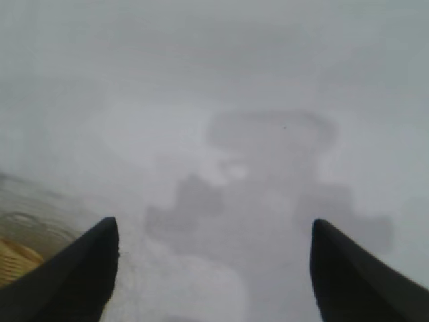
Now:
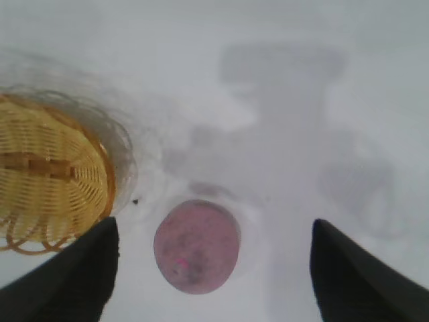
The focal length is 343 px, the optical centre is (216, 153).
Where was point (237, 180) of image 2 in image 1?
[216, 312]
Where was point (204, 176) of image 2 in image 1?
[179, 307]
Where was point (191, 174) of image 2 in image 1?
[165, 305]
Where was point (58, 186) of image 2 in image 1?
out of view
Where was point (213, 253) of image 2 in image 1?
out of view
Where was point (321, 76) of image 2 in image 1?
[297, 197]
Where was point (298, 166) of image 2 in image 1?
[281, 295]
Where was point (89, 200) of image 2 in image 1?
out of view
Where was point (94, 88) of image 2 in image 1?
[63, 212]
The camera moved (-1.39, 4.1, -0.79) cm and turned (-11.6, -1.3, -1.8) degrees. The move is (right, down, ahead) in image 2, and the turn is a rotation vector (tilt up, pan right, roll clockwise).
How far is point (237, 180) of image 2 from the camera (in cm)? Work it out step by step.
Same point in image 1: (216, 312)
Lens distortion: small
Corrected for the turn = (216, 312) rotated by (11.6, 1.3, 1.8) degrees = (220, 234)
Disparity in y = 234 - 180 = 54 px
Pixels from centre = 234 - 153 = 81 px
Depth = (focal length · move down - pixels from centre · move ahead) / disparity = (343 · 4.1 - 81 · (-0.79)) / 54 = (1406.3 - (-63.99)) / 54 = 1470.29 / 54 = 27.2 cm
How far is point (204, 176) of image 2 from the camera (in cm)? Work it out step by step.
Same point in image 1: (179, 307)
Lens distortion: small
Corrected for the turn = (179, 307) rotated by (11.6, 1.3, 1.8) degrees = (186, 228)
Disparity in y = 228 - 176 = 52 px
Pixels from centre = 228 - 153 = 75 px
Depth = (focal length · move down - pixels from centre · move ahead) / disparity = (343 · 4.1 - 75 · (-0.79)) / 52 = (1406.3 - (-59.25)) / 52 = 1465.55 / 52 = 28.2 cm
